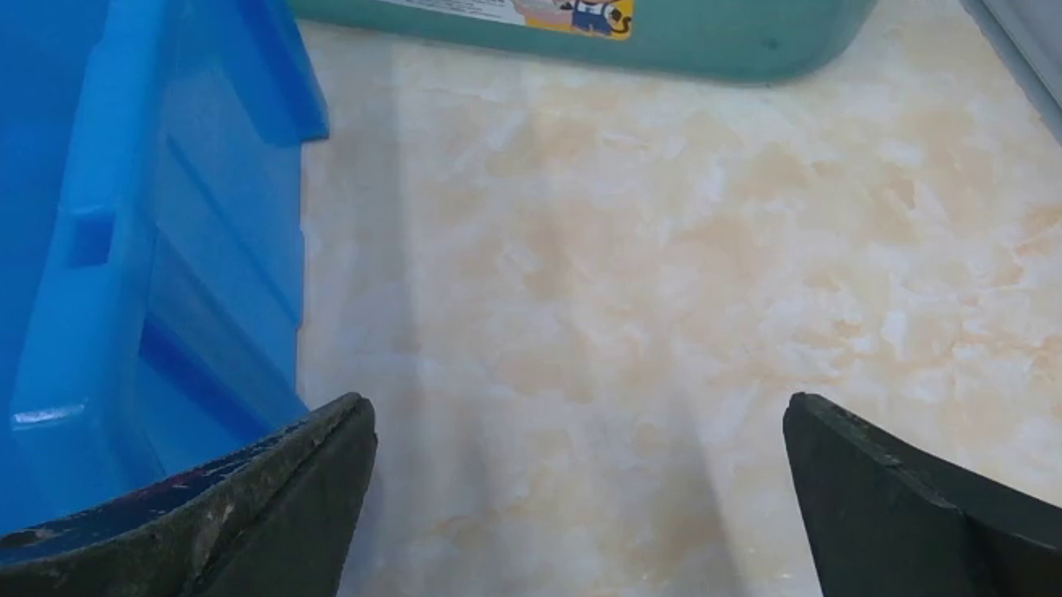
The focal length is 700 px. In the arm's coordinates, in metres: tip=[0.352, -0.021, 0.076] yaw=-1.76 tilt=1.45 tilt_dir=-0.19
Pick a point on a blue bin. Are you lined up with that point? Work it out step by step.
Blue bin: pixel (120, 97)
Where the gripper would land if lowered vertically: (587, 502)
Gap right in the picture ≈ -0.083 m
Gap up in the picture ≈ 0.037 m
Picture right, in the arm's axes = (cos(yaw), sin(yaw)) = (cos(-1.76), sin(-1.76)) = (-0.188, -0.982)
Picture up, in the arm's axes = (-sin(yaw), cos(yaw)) = (0.982, -0.188)
Move = gap right × picture right + gap up × picture up = -0.083 × (-0.188, -0.982) + 0.037 × (0.982, -0.188) = (0.052, 0.075) m
New position = tip + move = (0.352, -0.021) + (0.052, 0.075) = (0.404, 0.054) m
Distance to move = √(0.052² + 0.075²) = 0.091 m
Lined up (within 0.02 m)? 0.091 ≥ 0.02, so no
